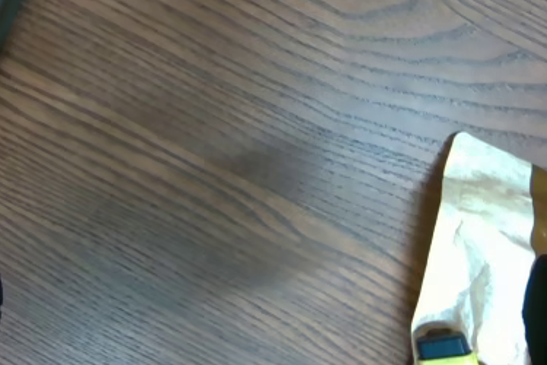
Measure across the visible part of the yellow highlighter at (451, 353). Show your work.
Actual size ≈ 2.4 cm
Edge pixels: (416, 353), (473, 353)
Size in pixels = 473 - 416 = 57 px
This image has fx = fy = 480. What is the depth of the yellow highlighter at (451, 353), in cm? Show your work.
Depth = focal length · actual size / size in pixels = 480 · 2.4 / 57 = 20.2 cm
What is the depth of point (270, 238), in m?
0.24
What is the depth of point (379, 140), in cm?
24.0
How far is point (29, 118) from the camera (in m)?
0.24
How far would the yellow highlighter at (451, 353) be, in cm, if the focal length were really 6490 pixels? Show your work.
Depth = focal length · actual size / size in pixels = 6490 · 2.4 / 57 = 273.3 cm
